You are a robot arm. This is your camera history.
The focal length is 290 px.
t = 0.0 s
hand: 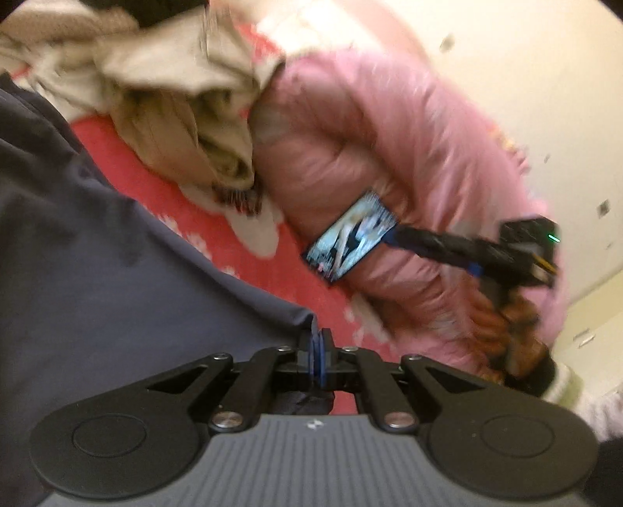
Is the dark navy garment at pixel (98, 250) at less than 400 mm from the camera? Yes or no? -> yes
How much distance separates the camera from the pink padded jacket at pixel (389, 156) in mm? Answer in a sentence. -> The camera sees the pink padded jacket at pixel (389, 156) at a depth of 395 mm.
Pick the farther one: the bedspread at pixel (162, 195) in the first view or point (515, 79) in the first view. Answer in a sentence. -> Between point (515, 79) in the first view and the bedspread at pixel (162, 195) in the first view, the one that lies farther from the camera is point (515, 79) in the first view.
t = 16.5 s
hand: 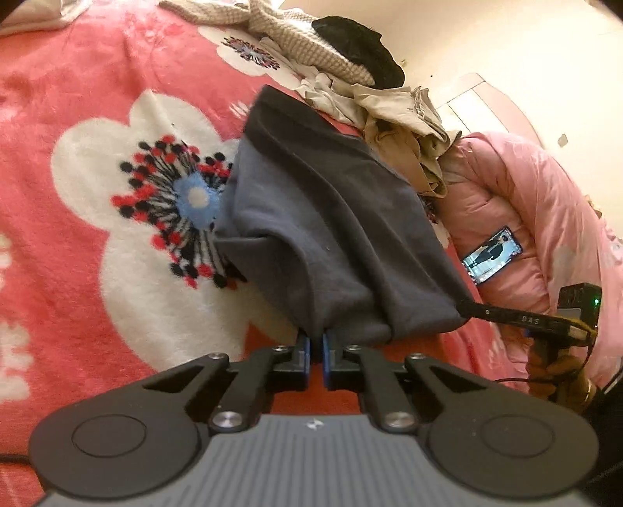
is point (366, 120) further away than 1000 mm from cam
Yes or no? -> no
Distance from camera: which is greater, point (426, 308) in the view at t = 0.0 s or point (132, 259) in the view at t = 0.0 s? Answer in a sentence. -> Of point (426, 308) in the view at t = 0.0 s and point (132, 259) in the view at t = 0.0 s, the one sitting further away is point (426, 308) in the view at t = 0.0 s.
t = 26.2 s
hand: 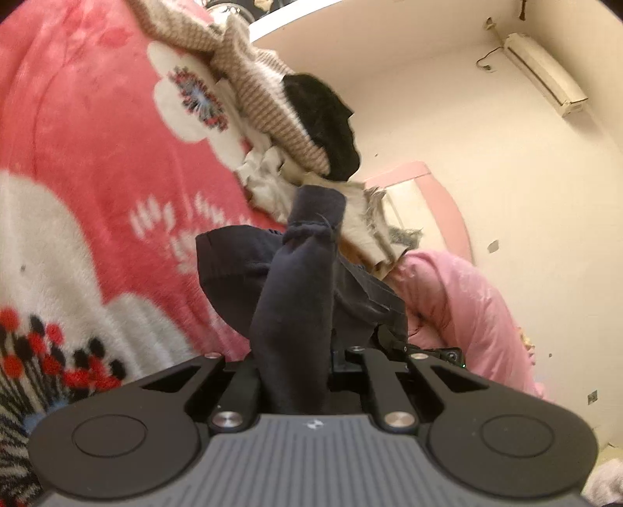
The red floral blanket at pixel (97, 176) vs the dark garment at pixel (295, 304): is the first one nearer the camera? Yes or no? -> no
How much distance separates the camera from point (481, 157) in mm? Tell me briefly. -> The depth of point (481, 157) is 1546 mm.
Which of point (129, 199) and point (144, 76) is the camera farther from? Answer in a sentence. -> Checking point (129, 199) against point (144, 76), the farther from the camera turns out to be point (144, 76).
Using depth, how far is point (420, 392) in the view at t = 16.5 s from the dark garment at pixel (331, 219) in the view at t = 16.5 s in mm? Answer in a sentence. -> The distance from point (420, 392) in the view at t = 16.5 s to the dark garment at pixel (331, 219) in the view at t = 16.5 s is 150 mm.
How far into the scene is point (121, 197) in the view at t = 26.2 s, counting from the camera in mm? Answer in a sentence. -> Looking through the camera, point (121, 197) in the view at t = 26.2 s is about 165 mm away.
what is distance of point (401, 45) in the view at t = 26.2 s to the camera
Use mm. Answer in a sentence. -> Along the camera's viewing axis, point (401, 45) in the view at t = 26.2 s is 1662 mm out.
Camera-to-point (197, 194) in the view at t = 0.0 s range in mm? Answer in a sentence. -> The scene depth at point (197, 194) in the view at t = 0.0 s is 328 mm.
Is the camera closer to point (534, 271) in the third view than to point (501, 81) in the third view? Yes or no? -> yes
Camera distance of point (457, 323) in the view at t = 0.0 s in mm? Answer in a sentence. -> The range from the camera to point (457, 323) in the view at t = 0.0 s is 483 mm.
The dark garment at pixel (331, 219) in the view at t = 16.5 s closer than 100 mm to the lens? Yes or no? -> no
